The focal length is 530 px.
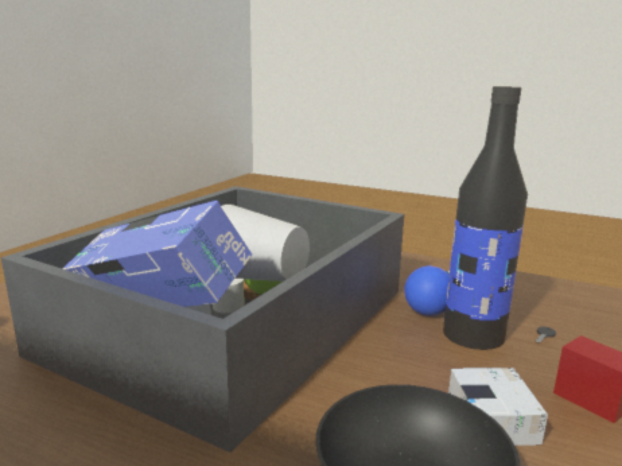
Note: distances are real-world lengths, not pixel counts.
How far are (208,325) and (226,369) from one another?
4.0 centimetres

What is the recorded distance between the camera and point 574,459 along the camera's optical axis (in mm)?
457

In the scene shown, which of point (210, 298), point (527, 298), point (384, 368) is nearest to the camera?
point (210, 298)

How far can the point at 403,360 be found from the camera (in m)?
0.607

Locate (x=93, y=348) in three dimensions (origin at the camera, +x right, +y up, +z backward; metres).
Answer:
(-0.213, -0.113, -0.522)

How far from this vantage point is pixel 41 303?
54.8 centimetres

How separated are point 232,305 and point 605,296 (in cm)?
54.8

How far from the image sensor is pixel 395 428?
0.473 metres

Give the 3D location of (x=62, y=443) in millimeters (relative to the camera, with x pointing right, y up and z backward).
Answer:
(-219, -186, -467)

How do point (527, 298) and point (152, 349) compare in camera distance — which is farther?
point (527, 298)

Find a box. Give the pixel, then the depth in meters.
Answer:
(168, 256), 0.451 meters

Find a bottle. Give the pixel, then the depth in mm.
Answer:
[488,233], 588 mm

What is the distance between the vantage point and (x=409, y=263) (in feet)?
2.951

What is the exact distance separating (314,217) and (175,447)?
427 mm

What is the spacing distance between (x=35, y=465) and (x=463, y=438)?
36.3 cm

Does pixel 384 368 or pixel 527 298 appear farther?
pixel 527 298

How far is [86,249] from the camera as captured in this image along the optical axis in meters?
0.558

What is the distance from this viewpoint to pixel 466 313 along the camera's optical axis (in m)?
0.624

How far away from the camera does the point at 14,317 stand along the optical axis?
1.912 ft
